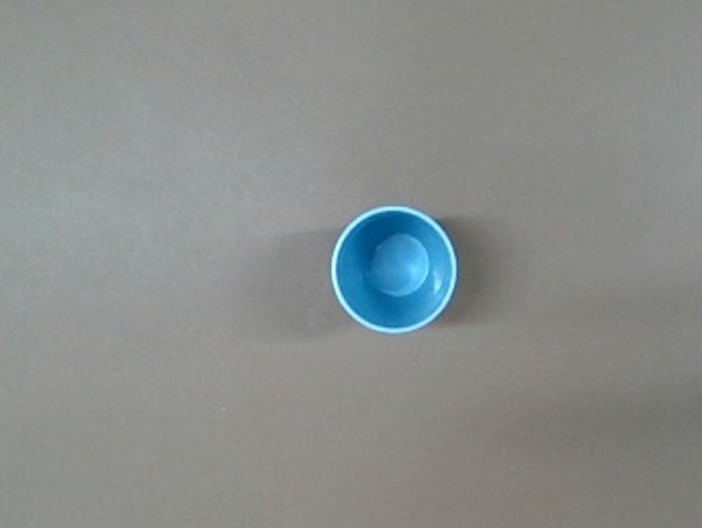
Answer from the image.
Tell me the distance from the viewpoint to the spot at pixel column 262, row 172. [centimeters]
60.1
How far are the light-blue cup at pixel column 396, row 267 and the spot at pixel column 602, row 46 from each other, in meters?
0.218
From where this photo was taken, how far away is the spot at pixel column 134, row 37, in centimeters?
60.5
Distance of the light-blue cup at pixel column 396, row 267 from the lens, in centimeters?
59.1
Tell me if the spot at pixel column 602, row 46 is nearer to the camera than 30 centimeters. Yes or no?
no
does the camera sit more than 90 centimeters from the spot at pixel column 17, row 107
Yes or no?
no
